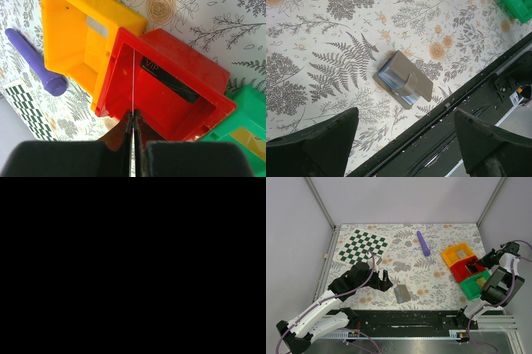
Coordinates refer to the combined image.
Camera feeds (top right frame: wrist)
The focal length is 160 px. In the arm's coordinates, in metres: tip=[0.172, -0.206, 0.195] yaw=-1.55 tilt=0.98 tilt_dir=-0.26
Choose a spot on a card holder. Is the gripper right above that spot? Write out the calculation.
Card holder: at (403, 79)
Going straight down, the gripper lands at: (370, 105)
Offset right in the picture ≈ 0.056 m
Offset up in the picture ≈ 0.049 m
Picture right, in the arm's axes = (cos(yaw), sin(yaw)) = (cos(-1.55), sin(-1.55)) = (0.021, -1.000)
Picture up, in the arm's axes = (-sin(yaw), cos(yaw)) = (1.000, 0.021)
Move = offset right · picture right + offset up · picture up = 0.056 · (0.021, -1.000) + 0.049 · (1.000, 0.021) = (0.050, -0.055) m
New position = tip + move = (0.172, -0.206) + (0.050, -0.055) = (0.222, -0.261) m
Length of the move = √(0.050² + (-0.055)²) = 0.074 m
Lined up (within 0.02 m)? 0.074 ≥ 0.02, so no
